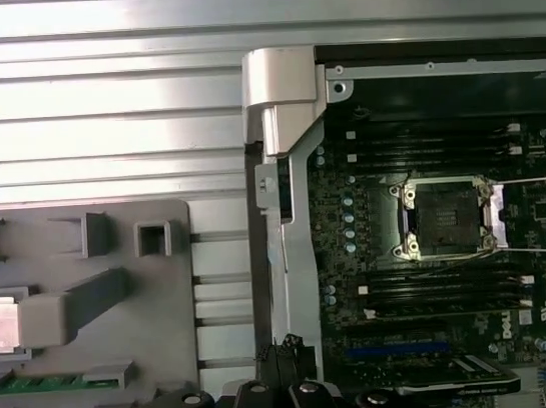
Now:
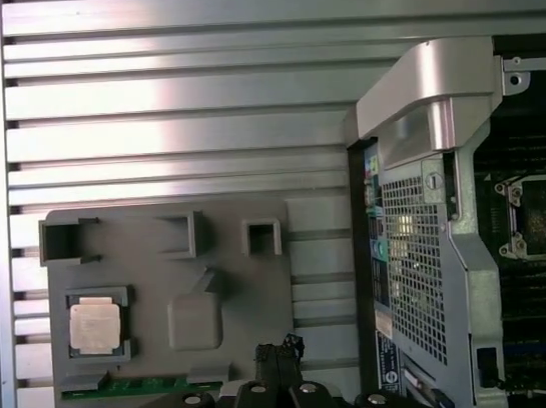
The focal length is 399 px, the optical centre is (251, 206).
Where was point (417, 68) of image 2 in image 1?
[247, 76]
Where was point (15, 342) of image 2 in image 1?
out of view
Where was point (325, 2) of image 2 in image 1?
[229, 8]
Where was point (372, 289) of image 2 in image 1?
[269, 290]
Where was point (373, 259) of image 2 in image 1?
[268, 260]
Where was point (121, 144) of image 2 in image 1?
[28, 147]
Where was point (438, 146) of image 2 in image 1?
[269, 151]
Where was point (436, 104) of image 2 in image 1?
[267, 111]
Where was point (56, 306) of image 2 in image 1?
out of view
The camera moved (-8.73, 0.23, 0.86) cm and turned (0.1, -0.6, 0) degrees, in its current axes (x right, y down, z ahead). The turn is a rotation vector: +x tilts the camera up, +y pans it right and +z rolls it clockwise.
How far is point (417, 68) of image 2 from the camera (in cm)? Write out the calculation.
Match in image 1: (247, 76)
Lens distortion: small
Corrected for the turn = (247, 76) rotated by (-0.1, 0.6, 0) degrees = (251, 77)
Disparity in x = 251 - 417 = -166 px
Pixels from centre = 251 - 251 = 0 px
Depth = (focal length * move right - pixels from centre * move ahead) / disparity = (399 * (-8.73) - 0 * 0.86) / (-166) = (-3483.27 - 0) / (-166) = -3483.27 / (-166) = 21.0 cm
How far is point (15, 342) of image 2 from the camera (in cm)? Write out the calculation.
Match in image 1: out of view, so can't triangulate
Depth by eye: about 36.2 cm
